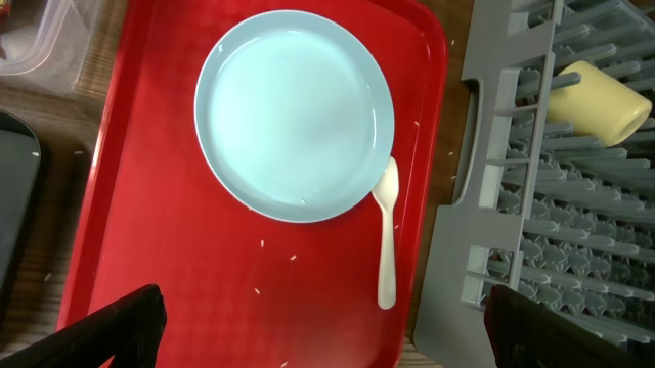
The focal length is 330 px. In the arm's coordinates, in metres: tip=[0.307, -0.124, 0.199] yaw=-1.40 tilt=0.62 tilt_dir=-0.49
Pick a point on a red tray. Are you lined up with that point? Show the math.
Red tray: pixel (154, 255)
Spot straight below the gripper: (228, 226)
Error right in the image ≈ -0.057 m
Error up in the image ≈ -0.022 m
Image right, in the arm's axes = (cos(yaw), sin(yaw)) = (cos(-1.40), sin(-1.40)) = (0.170, -0.985)
Image up, in the arm's axes = (-sin(yaw), cos(yaw)) = (0.985, 0.170)
Move = error right × image right + error up × image up = -0.057 × (0.170, -0.985) + (-0.022) × (0.985, 0.170) = (-0.031, 0.052) m
New position = tip + move = (0.307, -0.124) + (-0.031, 0.052) = (0.276, -0.072) m
Length of the move = √((-0.031)² + 0.052²) = 0.061 m
Lined up (within 0.02 m)? 0.061 ≥ 0.02, so no
